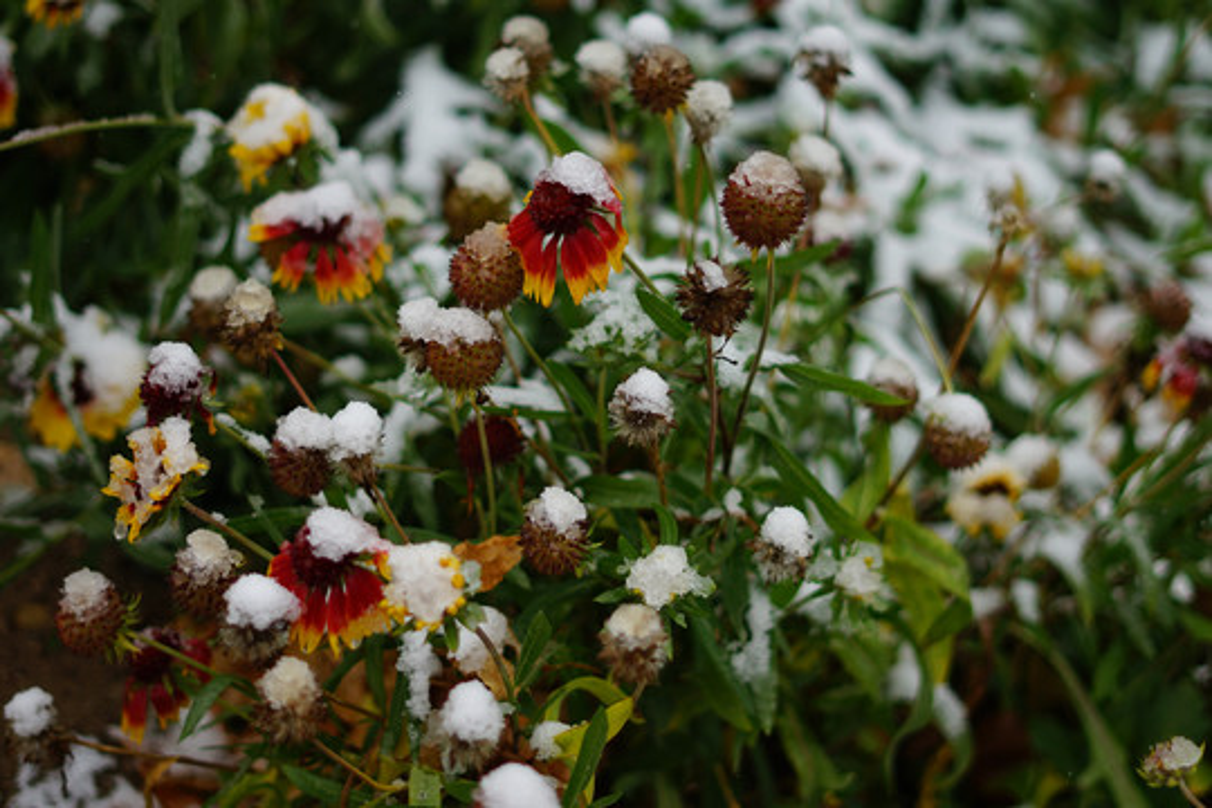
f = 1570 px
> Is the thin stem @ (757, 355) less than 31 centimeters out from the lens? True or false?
false
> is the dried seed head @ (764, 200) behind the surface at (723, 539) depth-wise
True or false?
false
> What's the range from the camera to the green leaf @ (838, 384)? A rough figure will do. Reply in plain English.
The distance between the lens and the green leaf @ (838, 384) is 44 centimeters.
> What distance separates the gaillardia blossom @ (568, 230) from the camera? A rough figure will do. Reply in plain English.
The gaillardia blossom @ (568, 230) lies at roughly 41 centimeters from the camera.
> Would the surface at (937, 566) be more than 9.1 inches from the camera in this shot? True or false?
true
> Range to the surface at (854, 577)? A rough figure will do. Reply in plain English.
The camera sees the surface at (854, 577) at a depth of 45 centimeters.
